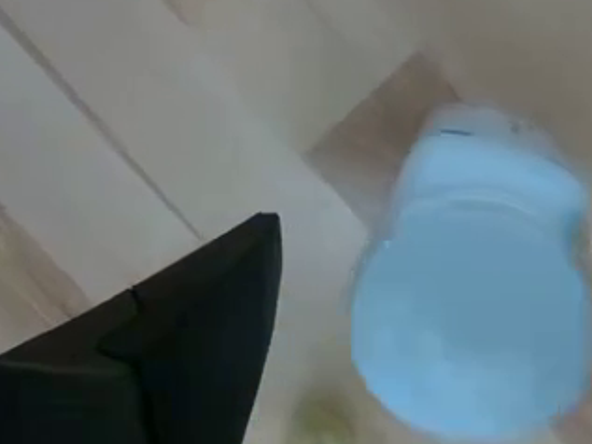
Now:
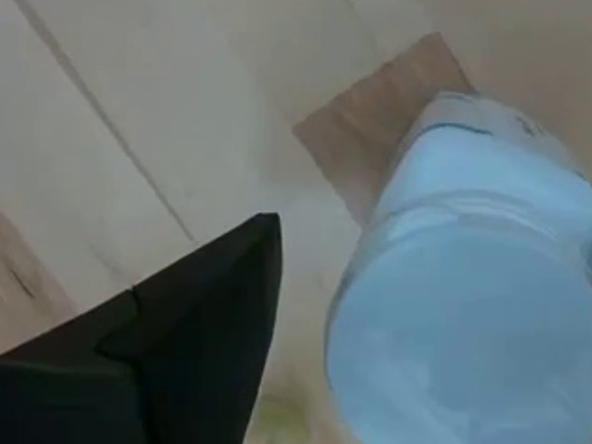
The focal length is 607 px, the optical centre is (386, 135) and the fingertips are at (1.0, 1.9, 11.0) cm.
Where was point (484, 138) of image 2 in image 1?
[471, 140]
